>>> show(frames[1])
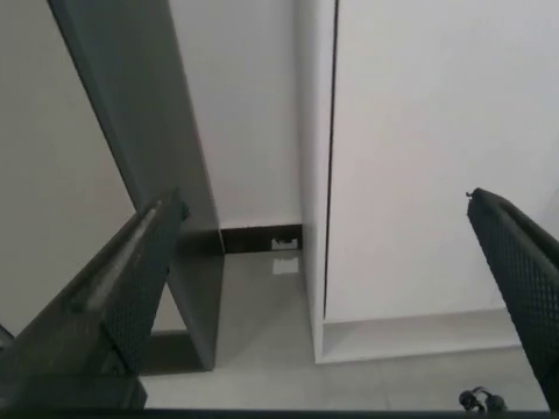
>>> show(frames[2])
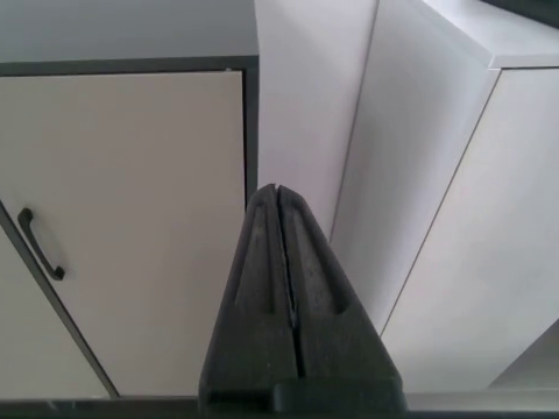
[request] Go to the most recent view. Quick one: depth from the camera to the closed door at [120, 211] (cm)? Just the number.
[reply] 39.7
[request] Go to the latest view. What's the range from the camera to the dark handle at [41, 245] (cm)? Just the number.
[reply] 41.8
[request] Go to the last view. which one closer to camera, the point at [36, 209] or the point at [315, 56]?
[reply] point at [36, 209]
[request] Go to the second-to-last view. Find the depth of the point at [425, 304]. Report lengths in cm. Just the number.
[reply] 55.2
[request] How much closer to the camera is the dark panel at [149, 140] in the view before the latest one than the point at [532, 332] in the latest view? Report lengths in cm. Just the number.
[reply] 19.9
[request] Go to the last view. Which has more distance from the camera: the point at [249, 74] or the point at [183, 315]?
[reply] point at [183, 315]
